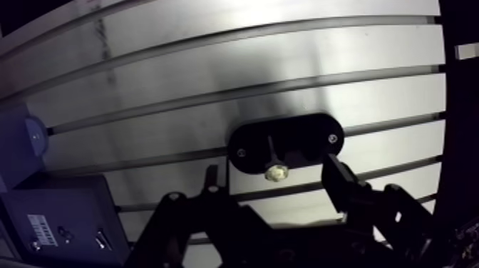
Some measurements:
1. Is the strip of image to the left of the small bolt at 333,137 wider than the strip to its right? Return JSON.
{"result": "yes"}
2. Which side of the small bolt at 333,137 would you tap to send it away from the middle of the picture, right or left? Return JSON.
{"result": "left"}
